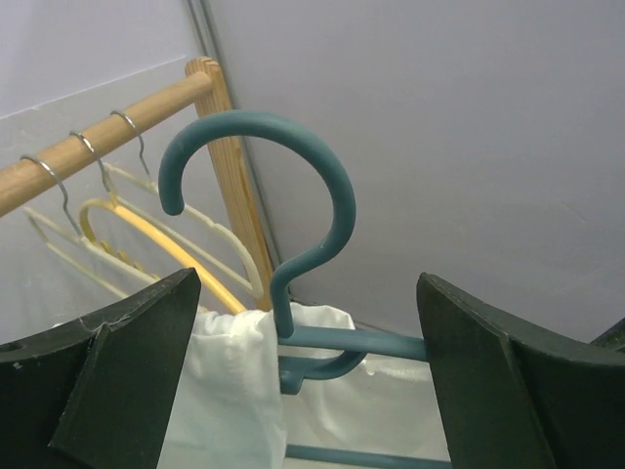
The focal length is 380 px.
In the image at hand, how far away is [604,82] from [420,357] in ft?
1.50

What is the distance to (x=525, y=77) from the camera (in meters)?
0.46

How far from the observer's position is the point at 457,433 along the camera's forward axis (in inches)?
4.25

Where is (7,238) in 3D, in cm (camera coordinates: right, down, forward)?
(-39.4, 0.3, 48.7)

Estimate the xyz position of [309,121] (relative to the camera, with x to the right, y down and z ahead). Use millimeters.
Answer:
(-7, -200, 669)

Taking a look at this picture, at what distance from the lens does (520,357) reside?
0.08 m

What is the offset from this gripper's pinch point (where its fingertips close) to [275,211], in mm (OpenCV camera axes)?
(-80, -72, 709)

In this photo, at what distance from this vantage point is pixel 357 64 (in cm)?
56.4

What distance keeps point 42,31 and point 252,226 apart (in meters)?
0.37

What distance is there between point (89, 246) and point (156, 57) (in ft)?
1.33

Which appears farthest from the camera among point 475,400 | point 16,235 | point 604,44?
point 16,235

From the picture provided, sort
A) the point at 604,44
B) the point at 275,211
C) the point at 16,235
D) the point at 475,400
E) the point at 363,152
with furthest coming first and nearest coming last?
the point at 275,211 → the point at 363,152 → the point at 16,235 → the point at 604,44 → the point at 475,400

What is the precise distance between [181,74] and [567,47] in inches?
22.16

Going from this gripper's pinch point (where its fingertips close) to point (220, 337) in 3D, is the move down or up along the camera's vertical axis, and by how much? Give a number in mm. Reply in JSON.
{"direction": "down", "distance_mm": 19}

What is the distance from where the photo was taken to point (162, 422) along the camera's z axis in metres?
0.11

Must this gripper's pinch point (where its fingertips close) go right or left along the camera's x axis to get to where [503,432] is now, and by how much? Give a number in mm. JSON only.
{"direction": "right", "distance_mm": 44}

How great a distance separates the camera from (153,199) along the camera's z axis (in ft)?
2.13

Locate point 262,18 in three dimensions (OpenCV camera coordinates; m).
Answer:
(-0.081, -0.348, 0.606)

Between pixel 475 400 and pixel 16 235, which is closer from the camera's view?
pixel 475 400

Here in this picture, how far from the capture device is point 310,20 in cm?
56.6

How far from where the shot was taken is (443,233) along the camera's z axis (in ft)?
2.12

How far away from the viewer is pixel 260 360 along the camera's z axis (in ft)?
0.44

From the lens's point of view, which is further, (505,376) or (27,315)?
(27,315)

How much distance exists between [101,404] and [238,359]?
0.06 m

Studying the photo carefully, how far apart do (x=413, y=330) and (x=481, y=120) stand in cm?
47.6

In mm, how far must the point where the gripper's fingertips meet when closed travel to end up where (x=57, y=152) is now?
274
